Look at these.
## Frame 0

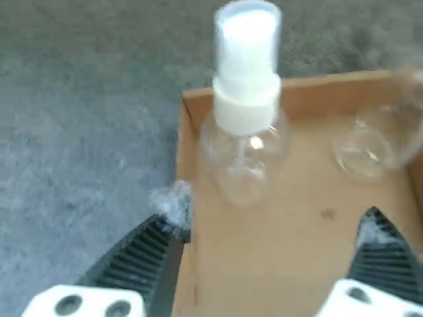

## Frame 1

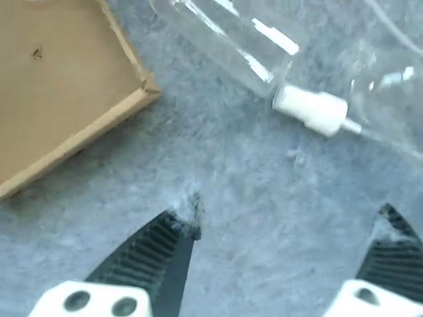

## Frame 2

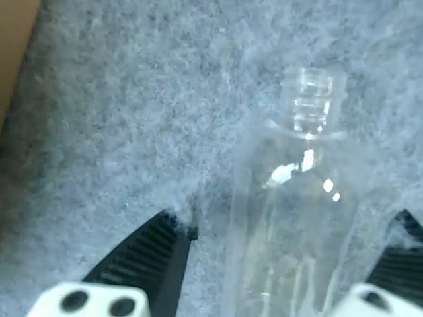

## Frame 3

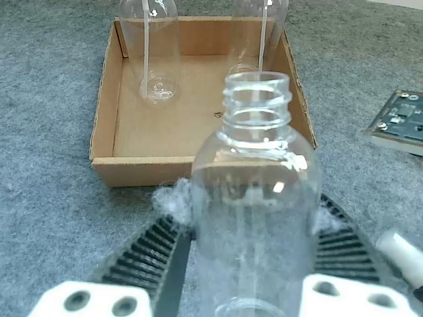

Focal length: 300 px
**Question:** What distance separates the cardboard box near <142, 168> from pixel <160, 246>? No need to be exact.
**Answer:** 11 centimeters

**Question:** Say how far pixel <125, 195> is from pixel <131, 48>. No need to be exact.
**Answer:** 12 centimeters

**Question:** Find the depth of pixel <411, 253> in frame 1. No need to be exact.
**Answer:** 8 centimeters

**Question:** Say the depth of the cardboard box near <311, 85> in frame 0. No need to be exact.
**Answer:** 18 centimeters

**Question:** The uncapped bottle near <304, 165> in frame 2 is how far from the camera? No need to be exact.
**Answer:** 11 centimeters

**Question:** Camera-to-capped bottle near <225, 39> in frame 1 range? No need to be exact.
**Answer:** 19 centimeters

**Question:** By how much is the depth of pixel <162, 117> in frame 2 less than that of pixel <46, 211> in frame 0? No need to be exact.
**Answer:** 12 centimeters

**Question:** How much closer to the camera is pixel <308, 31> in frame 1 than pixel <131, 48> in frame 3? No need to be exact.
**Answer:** 5 centimeters

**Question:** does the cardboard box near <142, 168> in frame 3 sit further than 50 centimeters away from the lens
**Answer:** no

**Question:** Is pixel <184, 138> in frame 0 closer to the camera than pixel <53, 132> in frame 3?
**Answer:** yes

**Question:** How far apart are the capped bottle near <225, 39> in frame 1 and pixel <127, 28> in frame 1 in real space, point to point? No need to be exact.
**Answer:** 6 centimeters

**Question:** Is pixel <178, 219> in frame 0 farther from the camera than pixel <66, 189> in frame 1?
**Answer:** no

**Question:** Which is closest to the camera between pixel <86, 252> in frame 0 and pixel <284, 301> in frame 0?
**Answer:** pixel <284, 301> in frame 0

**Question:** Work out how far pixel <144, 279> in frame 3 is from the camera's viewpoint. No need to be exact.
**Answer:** 9 centimeters

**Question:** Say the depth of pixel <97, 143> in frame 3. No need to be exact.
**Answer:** 22 centimeters

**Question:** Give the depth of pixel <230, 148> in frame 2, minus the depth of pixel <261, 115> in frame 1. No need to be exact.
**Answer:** -8 centimeters

